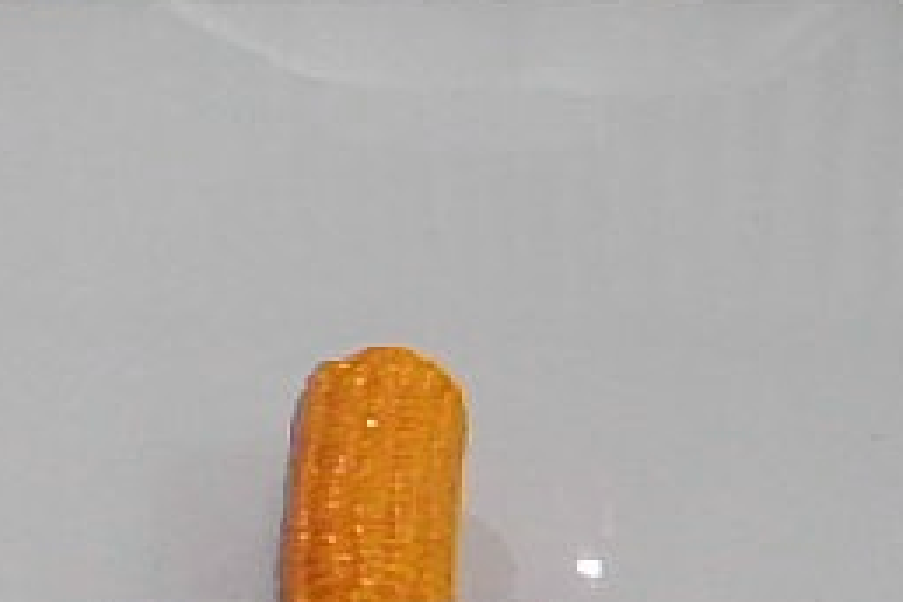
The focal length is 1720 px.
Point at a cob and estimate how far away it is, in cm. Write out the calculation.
Location: (372, 495)
Edge pixels: (281, 530), (459, 540)
Span in the image = √((459 − 281)² + (540 − 530)²) = 178 px
Physical span ≈ 4.1 cm
Depth = focal length × physical span / span in the image = 1720 × 4.1 / 178 = 39.6 cm
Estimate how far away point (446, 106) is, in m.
0.734
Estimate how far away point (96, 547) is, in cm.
45.5
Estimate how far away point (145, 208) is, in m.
0.652
